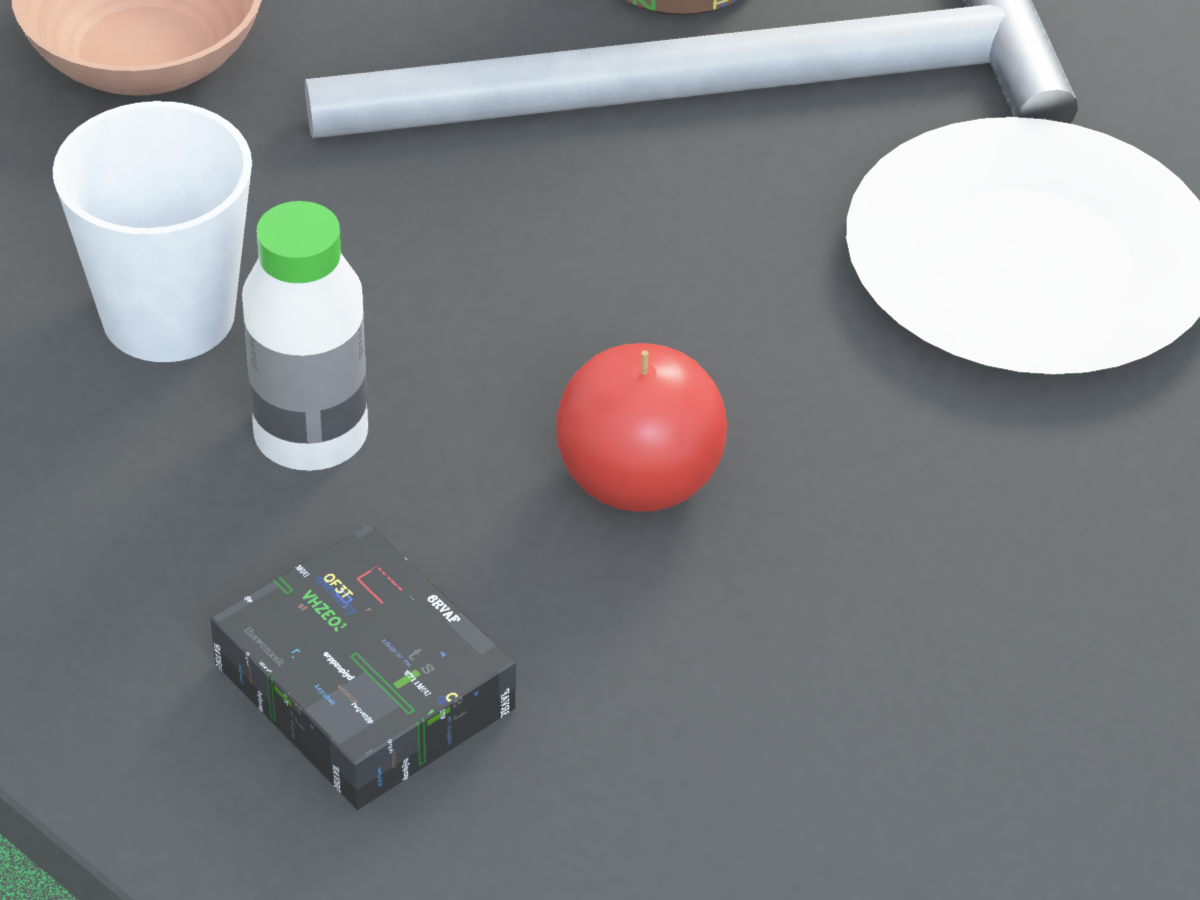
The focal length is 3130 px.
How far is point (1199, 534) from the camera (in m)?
1.19
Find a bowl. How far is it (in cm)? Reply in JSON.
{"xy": [136, 39], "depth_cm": 136.4}
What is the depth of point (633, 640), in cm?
114.6
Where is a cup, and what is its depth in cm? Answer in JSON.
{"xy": [158, 186], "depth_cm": 124.2}
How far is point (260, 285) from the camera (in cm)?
114.5
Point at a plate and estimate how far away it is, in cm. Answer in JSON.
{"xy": [1029, 245], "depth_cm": 128.8}
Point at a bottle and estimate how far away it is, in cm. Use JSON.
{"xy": [305, 341], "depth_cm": 114.8}
